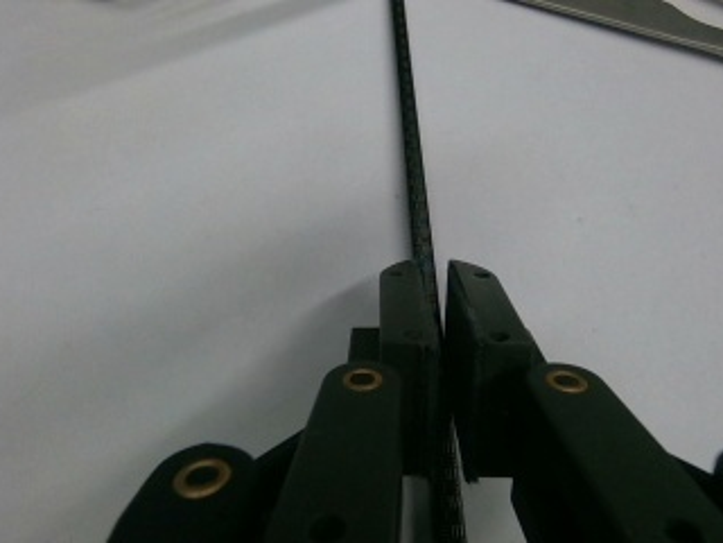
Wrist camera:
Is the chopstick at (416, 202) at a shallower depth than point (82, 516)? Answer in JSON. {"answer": false}
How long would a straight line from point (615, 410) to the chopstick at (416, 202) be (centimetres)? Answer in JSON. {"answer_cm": 7.8}
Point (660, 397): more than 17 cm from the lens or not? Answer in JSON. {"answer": false}
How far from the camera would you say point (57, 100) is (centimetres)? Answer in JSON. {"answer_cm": 13.8}
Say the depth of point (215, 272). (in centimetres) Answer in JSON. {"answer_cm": 11.8}
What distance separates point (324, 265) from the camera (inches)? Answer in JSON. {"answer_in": 4.7}
